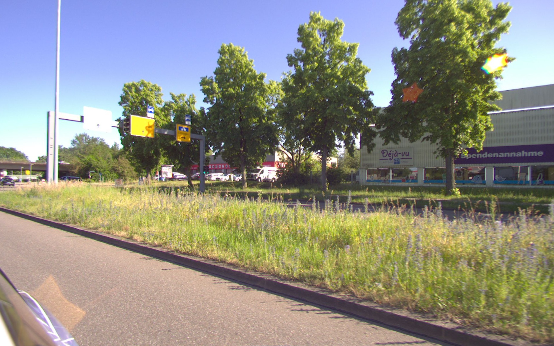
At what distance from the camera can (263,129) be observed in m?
29.1

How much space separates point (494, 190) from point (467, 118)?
6.86 meters

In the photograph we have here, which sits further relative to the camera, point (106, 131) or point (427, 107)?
point (106, 131)

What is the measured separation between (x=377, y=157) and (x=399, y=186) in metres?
3.86

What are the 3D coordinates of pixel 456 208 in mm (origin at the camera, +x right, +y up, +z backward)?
(10270, -2001, -16110)

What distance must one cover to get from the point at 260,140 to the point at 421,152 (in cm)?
1651

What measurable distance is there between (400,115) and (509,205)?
9.05 metres

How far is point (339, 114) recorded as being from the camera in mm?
21259

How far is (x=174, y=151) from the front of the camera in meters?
38.6

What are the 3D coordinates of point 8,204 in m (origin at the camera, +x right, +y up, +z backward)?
(-11.62, -1.40, -12.65)

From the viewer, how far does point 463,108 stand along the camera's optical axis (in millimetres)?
22107

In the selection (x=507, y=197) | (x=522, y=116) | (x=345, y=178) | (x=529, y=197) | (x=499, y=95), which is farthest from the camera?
(x=345, y=178)

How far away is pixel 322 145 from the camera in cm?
2653

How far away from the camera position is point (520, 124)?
984 inches

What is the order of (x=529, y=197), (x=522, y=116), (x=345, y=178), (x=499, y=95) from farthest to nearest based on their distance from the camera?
(x=345, y=178) → (x=522, y=116) → (x=529, y=197) → (x=499, y=95)

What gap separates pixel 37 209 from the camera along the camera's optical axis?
10.6 meters

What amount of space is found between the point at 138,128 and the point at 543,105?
114ft

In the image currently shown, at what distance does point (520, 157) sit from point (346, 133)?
14862 millimetres

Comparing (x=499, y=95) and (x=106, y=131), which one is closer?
(x=499, y=95)

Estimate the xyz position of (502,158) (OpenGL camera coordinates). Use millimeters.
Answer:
(20481, 1186, -25664)

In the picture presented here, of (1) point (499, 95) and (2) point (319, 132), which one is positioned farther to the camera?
(2) point (319, 132)

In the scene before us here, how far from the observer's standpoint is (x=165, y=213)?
26.2 feet

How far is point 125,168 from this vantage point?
210 feet
